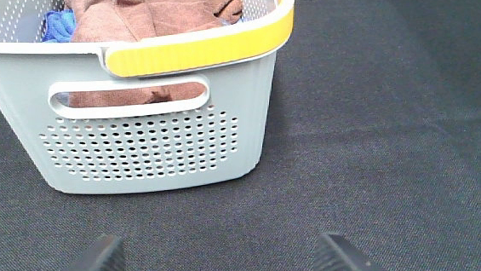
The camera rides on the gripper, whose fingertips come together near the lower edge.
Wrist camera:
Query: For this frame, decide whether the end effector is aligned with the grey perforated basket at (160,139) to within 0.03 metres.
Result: no
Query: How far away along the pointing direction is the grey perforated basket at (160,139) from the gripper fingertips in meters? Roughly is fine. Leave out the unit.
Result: 0.25
